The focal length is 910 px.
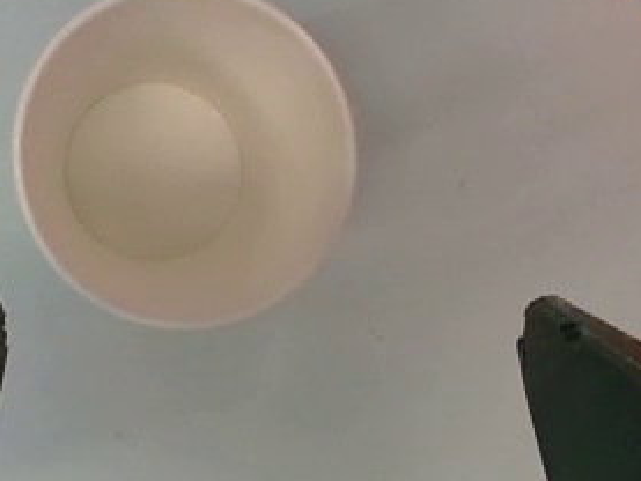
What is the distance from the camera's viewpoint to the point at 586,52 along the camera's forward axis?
36.2 centimetres

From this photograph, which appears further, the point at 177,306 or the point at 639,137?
the point at 639,137

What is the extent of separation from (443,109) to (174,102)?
102 millimetres

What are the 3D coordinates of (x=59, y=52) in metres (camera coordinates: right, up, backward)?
(-0.065, 0.047, -0.220)

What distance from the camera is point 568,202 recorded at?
360 mm

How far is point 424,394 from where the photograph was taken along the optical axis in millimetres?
344

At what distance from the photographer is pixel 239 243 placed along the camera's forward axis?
28.9 cm

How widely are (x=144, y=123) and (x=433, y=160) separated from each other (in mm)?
109

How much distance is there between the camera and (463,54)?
34.7cm

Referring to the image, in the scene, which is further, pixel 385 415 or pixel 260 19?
pixel 385 415

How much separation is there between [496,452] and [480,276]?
0.068m

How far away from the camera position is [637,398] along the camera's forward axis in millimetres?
106

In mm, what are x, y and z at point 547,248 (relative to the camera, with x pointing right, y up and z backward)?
(88, -3, -358)

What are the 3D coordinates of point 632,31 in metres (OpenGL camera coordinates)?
(0.125, 0.084, -0.368)

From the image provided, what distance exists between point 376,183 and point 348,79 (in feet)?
0.130

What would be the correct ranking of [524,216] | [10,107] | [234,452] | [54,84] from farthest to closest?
[524,216], [234,452], [10,107], [54,84]

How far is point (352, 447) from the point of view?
0.336 m

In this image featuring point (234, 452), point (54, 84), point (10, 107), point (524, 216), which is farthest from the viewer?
point (524, 216)

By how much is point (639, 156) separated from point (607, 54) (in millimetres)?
43

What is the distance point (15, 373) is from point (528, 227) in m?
0.198

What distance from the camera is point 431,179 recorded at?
1.127 ft

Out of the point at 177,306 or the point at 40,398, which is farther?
the point at 40,398

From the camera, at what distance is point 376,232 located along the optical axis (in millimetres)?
337
